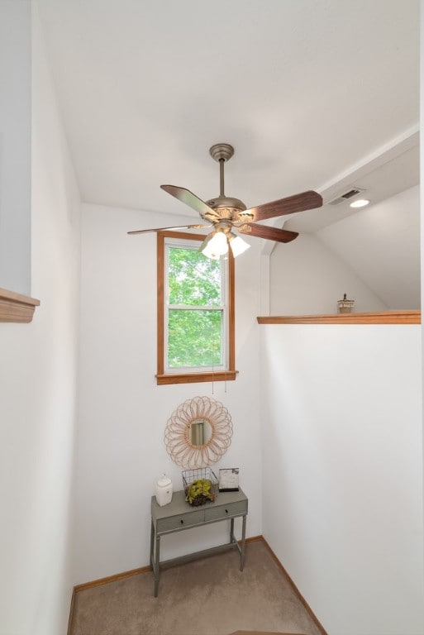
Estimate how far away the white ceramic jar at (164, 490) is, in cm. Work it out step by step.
Edges: (164, 473), (160, 506)
Actual span ≈ 26.8 cm
Span in pixels = sqrt((164 - 160)^2 + (506 - 473)^2) = 33 px
Focal length ≈ 290 px
Distance from the camera = focal length * actual span / span in pixels = 290 * 26.8 / 33 = 235.5 cm
